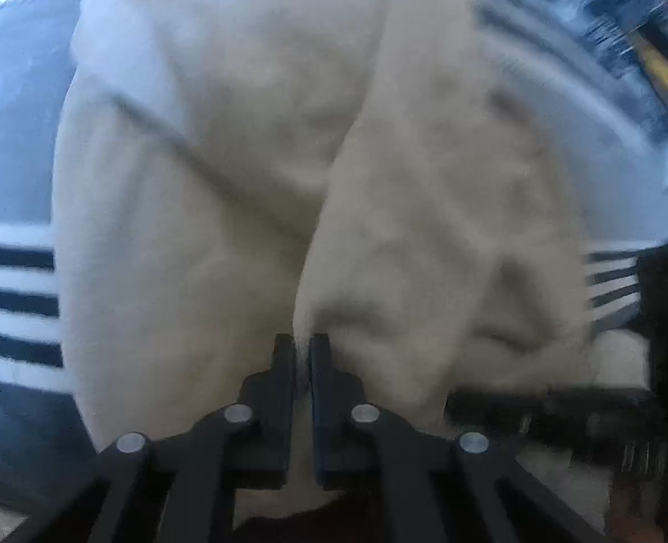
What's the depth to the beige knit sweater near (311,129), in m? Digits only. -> 0.181
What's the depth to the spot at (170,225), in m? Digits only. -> 0.159
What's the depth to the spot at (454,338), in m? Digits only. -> 0.200
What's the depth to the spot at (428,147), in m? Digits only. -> 0.205
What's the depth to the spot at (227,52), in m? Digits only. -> 0.168
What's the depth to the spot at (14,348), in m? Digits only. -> 0.134
